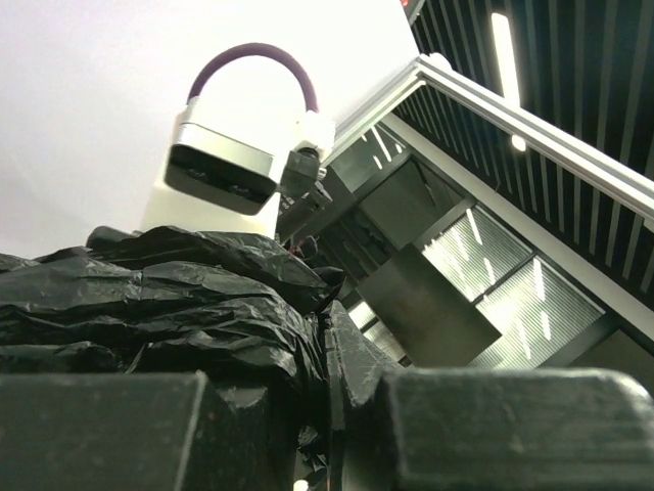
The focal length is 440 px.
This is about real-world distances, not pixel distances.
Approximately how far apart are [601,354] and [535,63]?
6.488 ft

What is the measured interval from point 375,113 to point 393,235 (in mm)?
3453

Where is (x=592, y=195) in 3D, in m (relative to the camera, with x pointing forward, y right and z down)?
(2.622, 1.565, -0.293)

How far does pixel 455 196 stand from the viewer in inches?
155.23

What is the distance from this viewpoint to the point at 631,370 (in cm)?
287.2

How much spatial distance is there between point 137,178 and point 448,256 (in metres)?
3.318

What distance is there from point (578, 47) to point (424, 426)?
239.6cm

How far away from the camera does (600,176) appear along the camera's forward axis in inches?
21.97

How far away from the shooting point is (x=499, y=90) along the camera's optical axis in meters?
2.618

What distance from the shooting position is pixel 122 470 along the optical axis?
0.029m

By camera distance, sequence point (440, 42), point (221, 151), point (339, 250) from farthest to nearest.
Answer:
point (339, 250) > point (440, 42) > point (221, 151)

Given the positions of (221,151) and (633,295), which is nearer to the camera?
(221,151)

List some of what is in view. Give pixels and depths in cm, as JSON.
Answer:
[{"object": "bag", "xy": [89, 297], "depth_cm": 10.2}]

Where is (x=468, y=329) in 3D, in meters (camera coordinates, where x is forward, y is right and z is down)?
(3.214, 1.025, 0.611)

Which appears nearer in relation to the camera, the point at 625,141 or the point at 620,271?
the point at 625,141

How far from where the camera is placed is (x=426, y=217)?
4.129m

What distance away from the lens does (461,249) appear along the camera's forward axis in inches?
146.00

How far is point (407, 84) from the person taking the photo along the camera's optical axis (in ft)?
2.595
